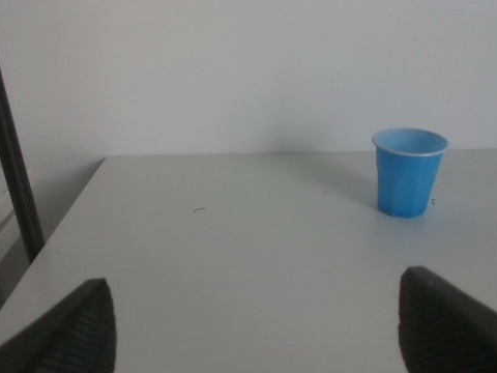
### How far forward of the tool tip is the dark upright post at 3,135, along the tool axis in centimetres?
Approx. 31.0 centimeters.

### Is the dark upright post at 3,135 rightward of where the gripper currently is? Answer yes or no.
No.

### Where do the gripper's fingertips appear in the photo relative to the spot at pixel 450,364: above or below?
Above.

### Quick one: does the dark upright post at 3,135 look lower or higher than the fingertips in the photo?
Higher.

